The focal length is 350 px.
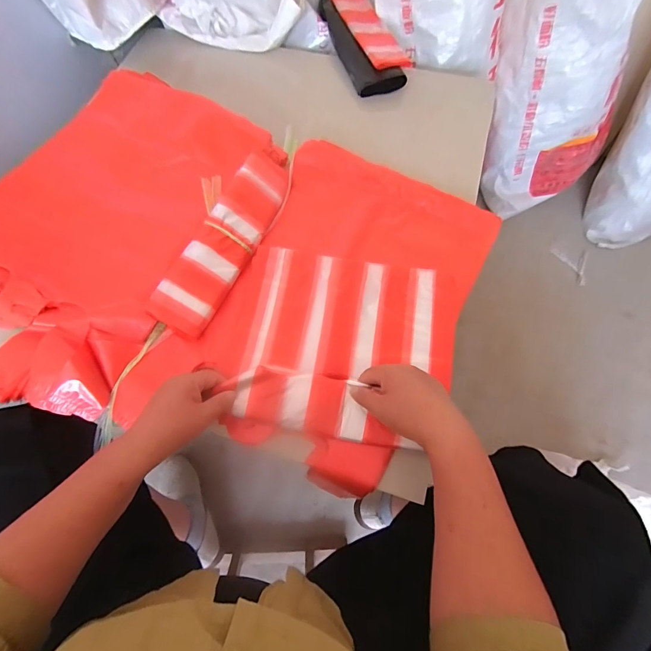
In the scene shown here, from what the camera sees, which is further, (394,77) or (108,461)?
(394,77)

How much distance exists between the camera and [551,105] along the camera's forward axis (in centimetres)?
79.1

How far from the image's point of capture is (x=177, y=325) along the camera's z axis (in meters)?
0.472

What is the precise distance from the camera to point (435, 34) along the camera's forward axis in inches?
27.16

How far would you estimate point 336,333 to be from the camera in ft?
1.594

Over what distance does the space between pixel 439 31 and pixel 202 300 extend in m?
0.709

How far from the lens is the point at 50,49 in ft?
2.113

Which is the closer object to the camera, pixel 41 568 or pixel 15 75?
pixel 41 568

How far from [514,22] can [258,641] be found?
108.8cm

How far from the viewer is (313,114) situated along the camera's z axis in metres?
0.635

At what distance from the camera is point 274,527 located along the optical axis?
775mm

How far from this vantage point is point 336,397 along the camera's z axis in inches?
17.52

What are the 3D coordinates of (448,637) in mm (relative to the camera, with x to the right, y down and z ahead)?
(103, 263, 302)

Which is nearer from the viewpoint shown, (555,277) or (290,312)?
(290,312)

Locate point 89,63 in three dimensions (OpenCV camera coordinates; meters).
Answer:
(-0.508, -0.563, 0.710)

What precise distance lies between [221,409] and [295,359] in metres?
0.118

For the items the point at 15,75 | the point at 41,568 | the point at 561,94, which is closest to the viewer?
the point at 41,568

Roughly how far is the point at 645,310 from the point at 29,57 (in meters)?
1.504

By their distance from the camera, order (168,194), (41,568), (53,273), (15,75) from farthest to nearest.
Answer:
(15,75), (168,194), (53,273), (41,568)

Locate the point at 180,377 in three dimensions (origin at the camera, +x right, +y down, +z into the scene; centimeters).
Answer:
(-17.0, 6.1, 39.9)

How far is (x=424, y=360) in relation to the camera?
482mm

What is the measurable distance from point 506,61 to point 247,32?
576mm

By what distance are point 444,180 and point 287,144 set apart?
298mm
